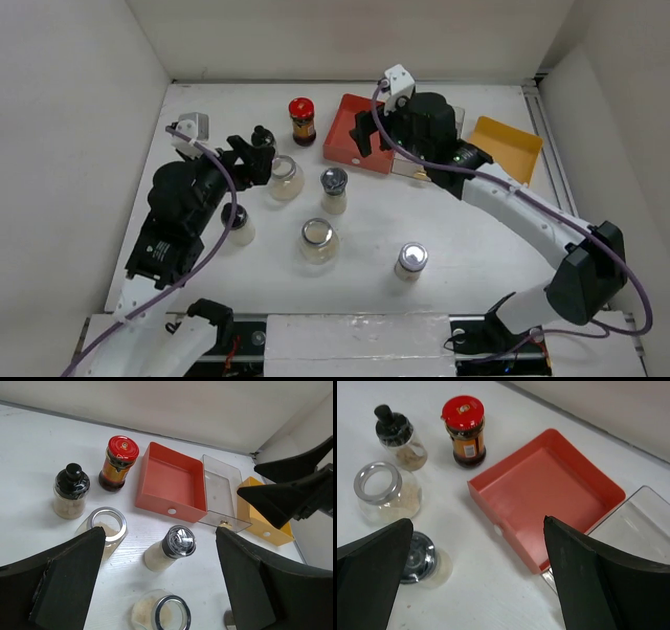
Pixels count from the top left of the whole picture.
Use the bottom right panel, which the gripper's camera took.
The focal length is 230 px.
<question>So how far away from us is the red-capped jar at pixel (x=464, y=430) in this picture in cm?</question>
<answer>Somewhere near 34.7cm.</answer>
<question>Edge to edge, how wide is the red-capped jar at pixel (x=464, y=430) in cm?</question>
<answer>Just about 5.6cm.</answer>
